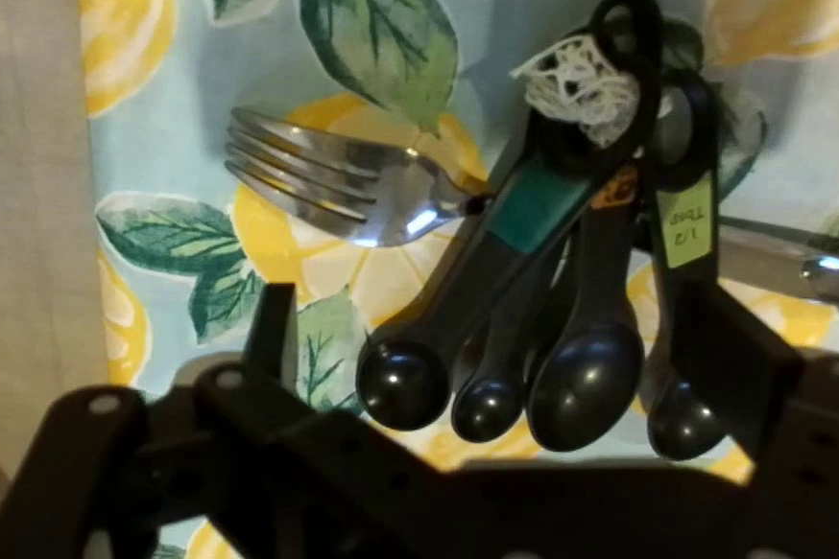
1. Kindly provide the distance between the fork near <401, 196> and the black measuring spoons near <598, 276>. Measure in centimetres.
The distance is about 6.2cm.
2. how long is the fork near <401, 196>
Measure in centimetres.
6.8cm.
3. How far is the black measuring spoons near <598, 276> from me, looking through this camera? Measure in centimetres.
The depth is 20.0cm.
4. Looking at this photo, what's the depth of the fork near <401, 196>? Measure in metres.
Estimated at 0.189m.
